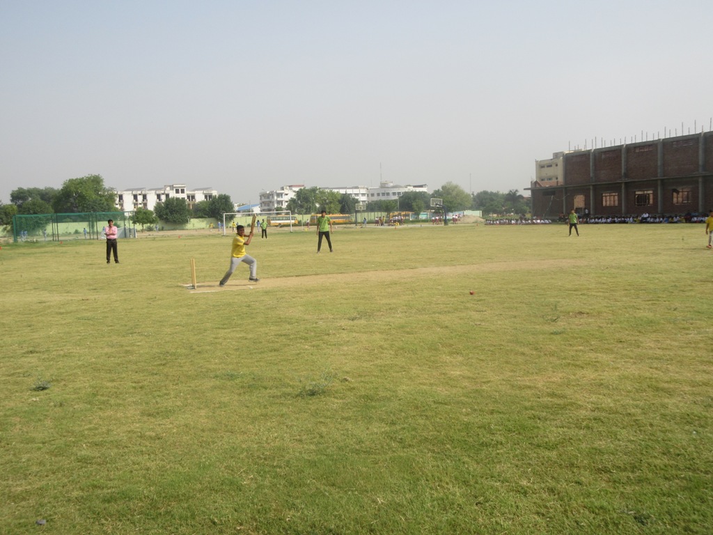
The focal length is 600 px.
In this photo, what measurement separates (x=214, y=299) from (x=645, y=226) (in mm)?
48488

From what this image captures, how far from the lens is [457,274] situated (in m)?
18.2

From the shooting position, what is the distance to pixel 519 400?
6172 mm

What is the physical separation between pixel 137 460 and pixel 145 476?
0.36 meters

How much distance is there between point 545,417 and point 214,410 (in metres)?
3.31

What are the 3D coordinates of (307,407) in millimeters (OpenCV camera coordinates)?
(-504, 1441, 6180)

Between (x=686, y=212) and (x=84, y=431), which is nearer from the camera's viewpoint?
(x=84, y=431)

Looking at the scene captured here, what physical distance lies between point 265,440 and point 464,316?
6.34 metres

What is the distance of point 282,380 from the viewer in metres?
7.23

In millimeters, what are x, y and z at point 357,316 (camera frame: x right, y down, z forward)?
(20, 934, 11453)

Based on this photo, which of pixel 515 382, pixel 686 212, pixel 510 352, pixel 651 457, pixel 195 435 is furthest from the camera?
pixel 686 212

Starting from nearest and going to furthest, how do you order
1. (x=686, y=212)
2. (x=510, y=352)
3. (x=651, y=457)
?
1. (x=651, y=457)
2. (x=510, y=352)
3. (x=686, y=212)

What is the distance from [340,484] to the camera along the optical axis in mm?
4484

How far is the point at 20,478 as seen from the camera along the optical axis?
476cm

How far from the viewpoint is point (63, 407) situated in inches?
255

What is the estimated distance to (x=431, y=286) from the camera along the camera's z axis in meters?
15.4

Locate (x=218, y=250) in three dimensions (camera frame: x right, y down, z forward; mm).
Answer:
(-8491, -1048, 36969)

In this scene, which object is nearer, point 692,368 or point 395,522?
point 395,522

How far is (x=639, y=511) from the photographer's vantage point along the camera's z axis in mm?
3963

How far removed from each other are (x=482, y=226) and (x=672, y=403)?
2900 inches

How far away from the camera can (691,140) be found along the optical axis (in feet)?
199

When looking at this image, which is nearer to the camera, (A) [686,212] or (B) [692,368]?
(B) [692,368]

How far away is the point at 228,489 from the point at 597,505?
2.62 m
